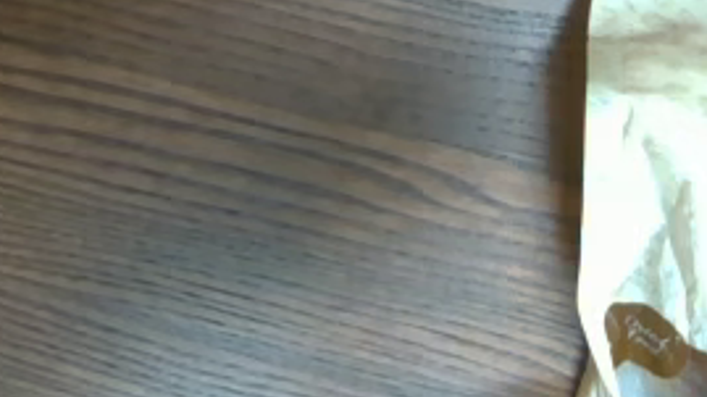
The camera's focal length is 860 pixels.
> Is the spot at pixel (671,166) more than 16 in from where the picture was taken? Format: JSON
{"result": false}
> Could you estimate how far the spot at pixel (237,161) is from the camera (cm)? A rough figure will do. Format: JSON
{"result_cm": 25}
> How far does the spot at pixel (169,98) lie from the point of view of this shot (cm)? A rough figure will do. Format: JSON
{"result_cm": 24}
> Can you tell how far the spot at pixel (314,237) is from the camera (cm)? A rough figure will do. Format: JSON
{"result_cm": 25}
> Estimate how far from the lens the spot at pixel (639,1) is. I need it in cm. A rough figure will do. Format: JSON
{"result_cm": 23}
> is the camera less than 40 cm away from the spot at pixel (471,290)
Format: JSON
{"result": true}
